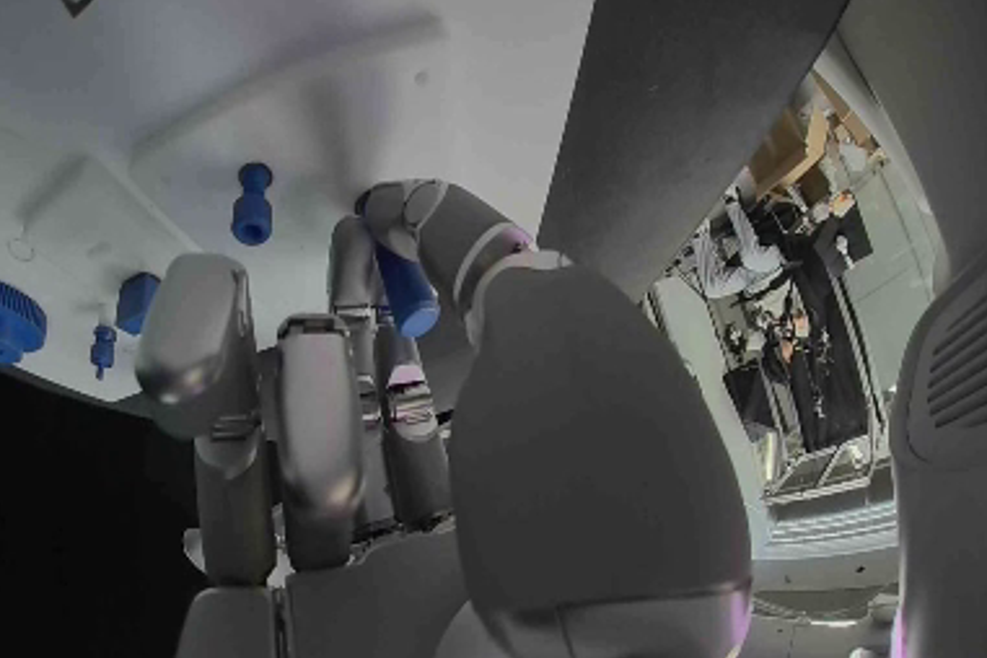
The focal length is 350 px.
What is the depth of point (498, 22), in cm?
9.2
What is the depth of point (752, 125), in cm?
16.3
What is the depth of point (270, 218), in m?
0.10
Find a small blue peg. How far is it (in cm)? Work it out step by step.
Pixel: (255, 200)
Opposite edges: (251, 164), (251, 244)
Apparent span = 244 - 164 = 80 px
Actual span ≈ 2.2 cm
Distance = focal length * actual span / apparent span = 350 * 2.2 / 80 = 9.6 cm
